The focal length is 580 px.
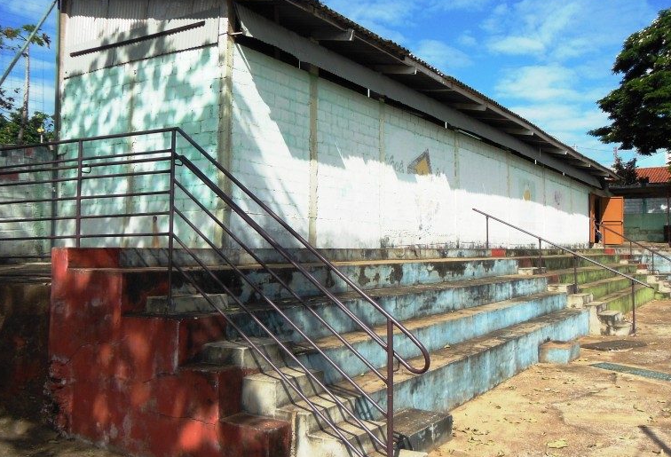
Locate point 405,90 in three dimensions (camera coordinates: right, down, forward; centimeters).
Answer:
(121, -239, 1002)

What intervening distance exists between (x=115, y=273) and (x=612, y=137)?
28.5m

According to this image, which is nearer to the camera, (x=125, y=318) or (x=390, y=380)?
(x=390, y=380)

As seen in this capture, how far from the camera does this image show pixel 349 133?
8790mm

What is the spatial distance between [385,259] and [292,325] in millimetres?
5328

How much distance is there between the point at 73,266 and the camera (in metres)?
4.52

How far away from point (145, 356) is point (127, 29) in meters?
5.45

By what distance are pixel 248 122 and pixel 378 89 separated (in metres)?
2.88

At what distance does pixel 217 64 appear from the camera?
691cm

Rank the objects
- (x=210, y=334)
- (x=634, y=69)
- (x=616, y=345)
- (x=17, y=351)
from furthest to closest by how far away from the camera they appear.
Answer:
1. (x=634, y=69)
2. (x=616, y=345)
3. (x=17, y=351)
4. (x=210, y=334)

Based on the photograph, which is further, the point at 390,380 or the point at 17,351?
the point at 17,351

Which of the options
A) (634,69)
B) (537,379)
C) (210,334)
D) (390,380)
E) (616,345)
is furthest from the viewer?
(634,69)

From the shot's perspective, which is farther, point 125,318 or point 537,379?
point 537,379

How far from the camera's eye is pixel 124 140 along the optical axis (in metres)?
7.86

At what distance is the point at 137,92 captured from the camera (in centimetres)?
782

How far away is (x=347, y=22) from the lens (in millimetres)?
7662

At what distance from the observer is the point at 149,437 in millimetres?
3997

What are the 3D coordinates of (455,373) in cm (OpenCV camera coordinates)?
(116, 139, 549)

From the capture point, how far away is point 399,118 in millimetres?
10066

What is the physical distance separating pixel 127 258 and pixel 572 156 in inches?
623

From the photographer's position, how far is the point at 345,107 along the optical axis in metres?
8.75

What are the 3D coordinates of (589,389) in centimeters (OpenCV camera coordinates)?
(286, 180, 628)

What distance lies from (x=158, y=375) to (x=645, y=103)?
1075 inches
